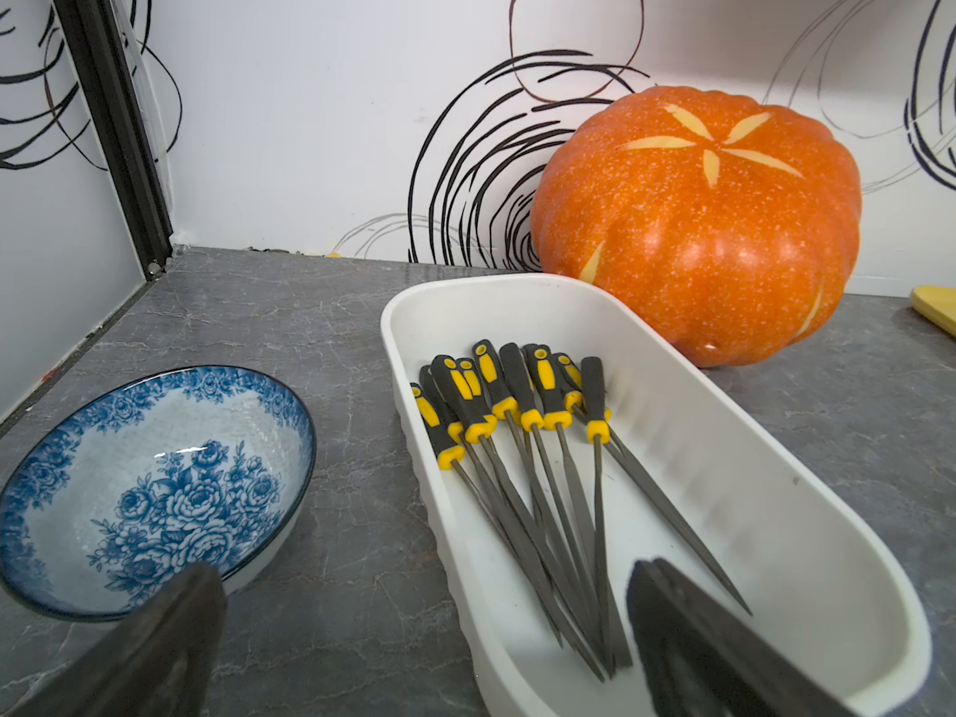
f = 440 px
Is the gap between the fingertips and the box seen at x=763, y=510 smaller than 15 cm?
Options: No | Yes
Answer:
No
Estimate the distance from the camera to the bowl seen at x=101, y=449.
Options: 20.6 cm | 9.9 cm
Answer:
20.6 cm
Am I to the right of the bowl seen at x=101, y=449, meaning I should slide left?
Options: Yes | No
Answer:
Yes
